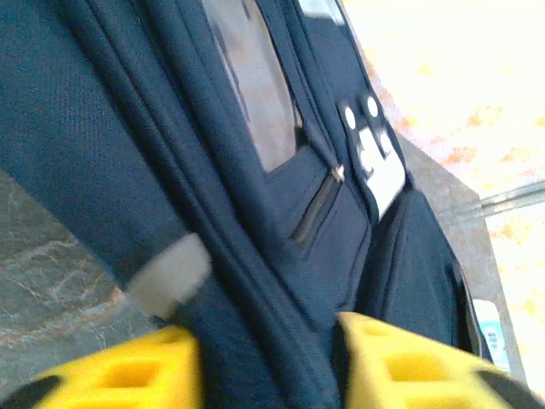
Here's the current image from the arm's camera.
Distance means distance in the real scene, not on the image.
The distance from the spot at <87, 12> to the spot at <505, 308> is 0.723 m.
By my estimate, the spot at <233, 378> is 0.080 m from the camera.
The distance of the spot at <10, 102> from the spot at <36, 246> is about 0.133 m.
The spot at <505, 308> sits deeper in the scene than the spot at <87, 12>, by 0.537 m.
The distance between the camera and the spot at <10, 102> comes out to 0.063 m.
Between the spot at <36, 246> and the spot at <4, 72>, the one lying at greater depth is the spot at <36, 246>.
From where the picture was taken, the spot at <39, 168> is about 0.066 m away.
